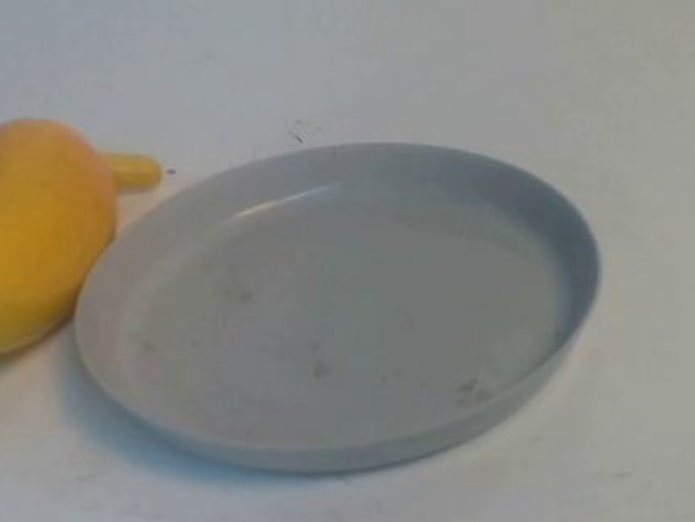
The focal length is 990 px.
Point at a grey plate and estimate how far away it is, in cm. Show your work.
Pixel: (336, 307)
Edge pixels: (76, 308), (590, 308)
Size in the image = 590 - 76 = 514 px
Physical size ≈ 18.0 cm
Depth = focal length · physical size / size in the image = 990 · 18.0 / 514 = 34.7 cm
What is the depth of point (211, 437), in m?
0.30
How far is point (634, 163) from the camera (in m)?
0.44
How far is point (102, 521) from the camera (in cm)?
29.5
